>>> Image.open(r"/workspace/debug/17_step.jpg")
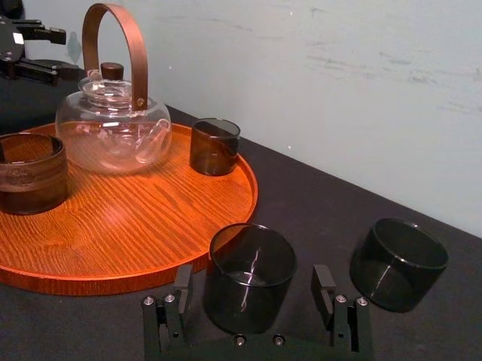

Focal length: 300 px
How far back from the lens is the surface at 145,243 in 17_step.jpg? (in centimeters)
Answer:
about 28.8 centimetres
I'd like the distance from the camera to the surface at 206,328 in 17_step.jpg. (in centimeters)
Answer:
about 22.6 centimetres
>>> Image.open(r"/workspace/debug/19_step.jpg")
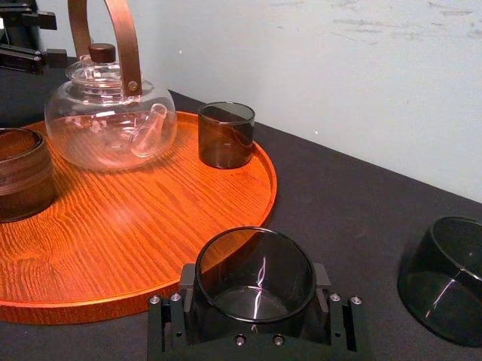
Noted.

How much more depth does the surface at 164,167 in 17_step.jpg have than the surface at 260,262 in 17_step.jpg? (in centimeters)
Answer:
about 15.1 centimetres
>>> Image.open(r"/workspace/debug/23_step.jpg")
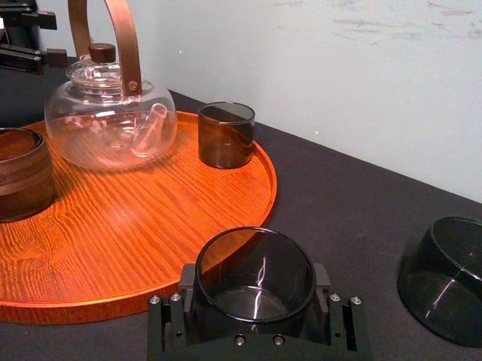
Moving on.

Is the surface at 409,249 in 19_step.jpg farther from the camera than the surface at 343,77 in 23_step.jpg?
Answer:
no
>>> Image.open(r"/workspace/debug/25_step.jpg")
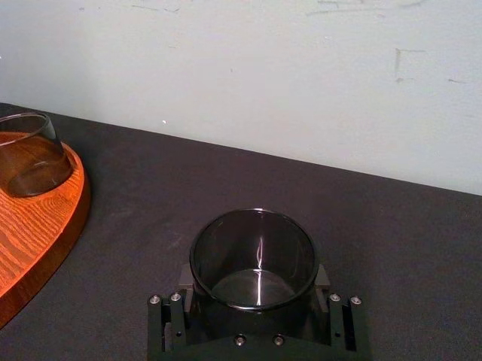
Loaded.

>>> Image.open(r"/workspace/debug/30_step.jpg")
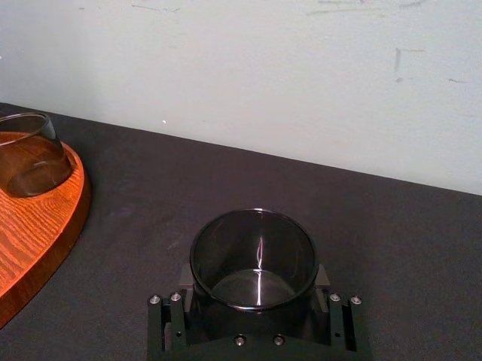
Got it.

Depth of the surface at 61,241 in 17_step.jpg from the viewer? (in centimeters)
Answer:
about 27.2 centimetres
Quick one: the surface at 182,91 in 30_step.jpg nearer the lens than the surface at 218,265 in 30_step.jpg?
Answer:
no
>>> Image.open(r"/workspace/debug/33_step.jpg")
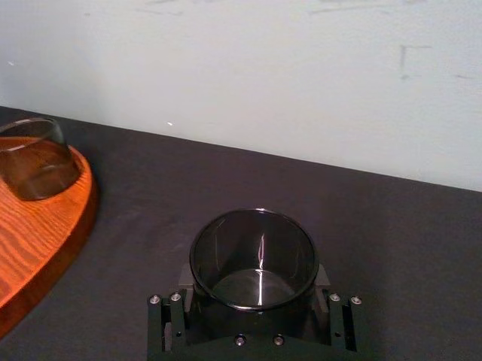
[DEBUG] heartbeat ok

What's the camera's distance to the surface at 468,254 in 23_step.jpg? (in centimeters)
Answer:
about 23.2 centimetres
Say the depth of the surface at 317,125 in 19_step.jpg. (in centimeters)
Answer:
about 45.3 centimetres
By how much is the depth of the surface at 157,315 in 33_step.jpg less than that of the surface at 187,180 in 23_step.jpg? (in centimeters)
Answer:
18.7 centimetres
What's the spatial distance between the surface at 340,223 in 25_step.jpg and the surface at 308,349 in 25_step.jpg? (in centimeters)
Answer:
about 15.9 centimetres
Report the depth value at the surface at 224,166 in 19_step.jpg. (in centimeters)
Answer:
about 35.8 centimetres
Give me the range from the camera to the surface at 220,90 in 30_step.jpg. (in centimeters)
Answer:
about 33.8 centimetres
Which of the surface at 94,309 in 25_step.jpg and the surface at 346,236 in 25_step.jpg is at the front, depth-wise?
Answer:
the surface at 94,309 in 25_step.jpg
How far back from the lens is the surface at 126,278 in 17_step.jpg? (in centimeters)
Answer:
about 23.4 centimetres
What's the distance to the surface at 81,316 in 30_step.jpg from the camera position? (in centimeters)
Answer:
about 19.7 centimetres
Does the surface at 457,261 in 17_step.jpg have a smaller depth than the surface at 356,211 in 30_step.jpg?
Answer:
no
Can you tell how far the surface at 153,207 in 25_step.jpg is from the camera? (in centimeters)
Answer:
about 28.5 centimetres
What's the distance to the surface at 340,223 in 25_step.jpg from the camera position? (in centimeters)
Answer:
about 26.3 centimetres
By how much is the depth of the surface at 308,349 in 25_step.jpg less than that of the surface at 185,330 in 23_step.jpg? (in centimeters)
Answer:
2.3 centimetres
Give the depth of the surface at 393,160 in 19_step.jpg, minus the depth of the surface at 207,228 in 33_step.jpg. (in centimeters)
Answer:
22.5 centimetres
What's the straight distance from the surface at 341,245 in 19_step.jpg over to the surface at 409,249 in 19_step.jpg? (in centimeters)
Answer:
about 6.4 centimetres
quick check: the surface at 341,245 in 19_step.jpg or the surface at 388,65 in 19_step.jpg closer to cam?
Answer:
the surface at 341,245 in 19_step.jpg
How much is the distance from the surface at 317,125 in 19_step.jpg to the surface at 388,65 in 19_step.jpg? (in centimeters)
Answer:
about 12.6 centimetres
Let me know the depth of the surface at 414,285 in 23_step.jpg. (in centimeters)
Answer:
about 21.1 centimetres
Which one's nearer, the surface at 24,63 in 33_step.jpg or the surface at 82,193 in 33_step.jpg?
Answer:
the surface at 82,193 in 33_step.jpg
